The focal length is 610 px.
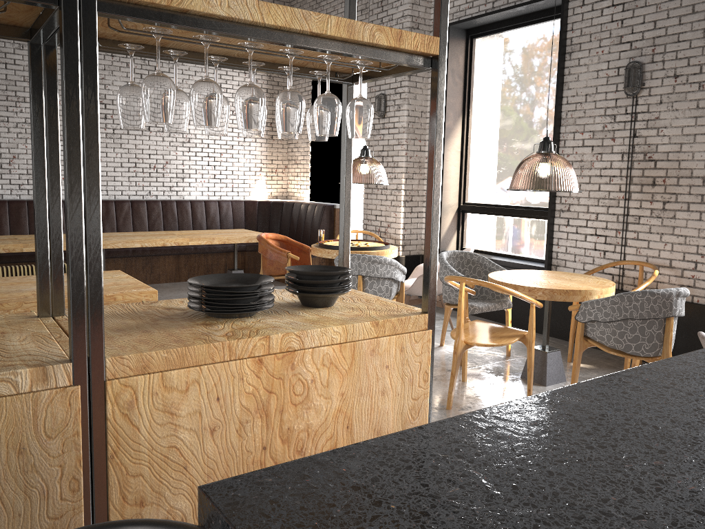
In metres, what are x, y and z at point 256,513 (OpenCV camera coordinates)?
(-0.13, 0.35, 0.82)

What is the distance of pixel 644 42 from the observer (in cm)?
525

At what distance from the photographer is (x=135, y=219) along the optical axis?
28.6 ft

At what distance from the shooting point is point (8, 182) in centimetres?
822

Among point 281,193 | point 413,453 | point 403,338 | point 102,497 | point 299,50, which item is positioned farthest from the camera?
point 281,193

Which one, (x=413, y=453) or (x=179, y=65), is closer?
(x=413, y=453)

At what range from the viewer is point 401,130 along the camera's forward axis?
745 cm

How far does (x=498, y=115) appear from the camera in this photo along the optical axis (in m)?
7.01

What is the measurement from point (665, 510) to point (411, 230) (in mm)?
6820

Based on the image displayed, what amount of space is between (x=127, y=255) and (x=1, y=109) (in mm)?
2521

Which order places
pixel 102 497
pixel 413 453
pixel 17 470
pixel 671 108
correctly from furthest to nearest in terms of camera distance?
pixel 671 108
pixel 102 497
pixel 17 470
pixel 413 453

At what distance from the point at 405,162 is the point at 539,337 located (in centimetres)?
267

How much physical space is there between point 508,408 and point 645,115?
4.85 metres

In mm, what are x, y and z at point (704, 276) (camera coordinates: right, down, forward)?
(2844, 198, 4930)

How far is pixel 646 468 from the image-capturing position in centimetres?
98

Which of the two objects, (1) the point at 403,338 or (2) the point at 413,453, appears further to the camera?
(1) the point at 403,338

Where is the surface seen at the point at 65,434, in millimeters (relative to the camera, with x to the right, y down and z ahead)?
(-743, 472, 1582)

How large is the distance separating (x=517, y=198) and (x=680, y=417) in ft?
19.1

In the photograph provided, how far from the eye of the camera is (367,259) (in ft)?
16.6

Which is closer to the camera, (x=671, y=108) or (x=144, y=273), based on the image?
(x=671, y=108)

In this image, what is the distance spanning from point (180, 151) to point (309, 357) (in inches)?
321

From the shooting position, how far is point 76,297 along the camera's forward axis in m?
1.56

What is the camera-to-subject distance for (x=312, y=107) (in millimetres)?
2416
